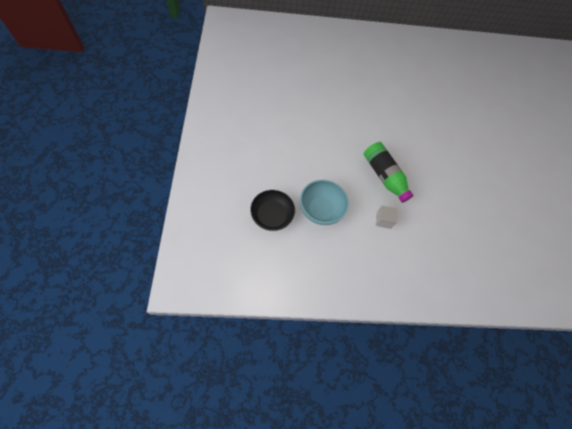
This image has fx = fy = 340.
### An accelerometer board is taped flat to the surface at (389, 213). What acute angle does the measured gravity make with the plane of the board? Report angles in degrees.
90

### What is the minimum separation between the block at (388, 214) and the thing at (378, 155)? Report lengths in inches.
1.1

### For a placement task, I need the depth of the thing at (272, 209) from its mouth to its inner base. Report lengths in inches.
0.9

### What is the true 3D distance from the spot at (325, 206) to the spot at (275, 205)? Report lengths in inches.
4.3

